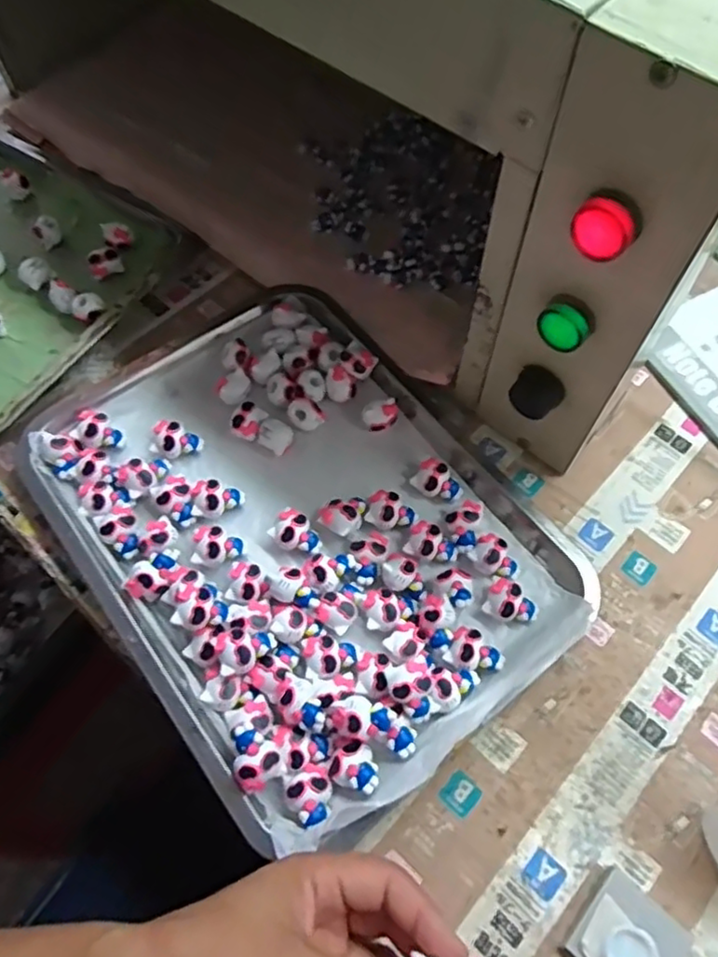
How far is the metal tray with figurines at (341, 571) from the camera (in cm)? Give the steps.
Edge pixels: (156, 359), (424, 784)
Real span ≈ 33.4 cm
Span in the image = √((424 - 156)² + (784 - 359)²) = 502 px
Focal length ≈ 650 px
Distance = focal length · real span / span in the image = 650 · 33.4 / 502 = 43.2 cm
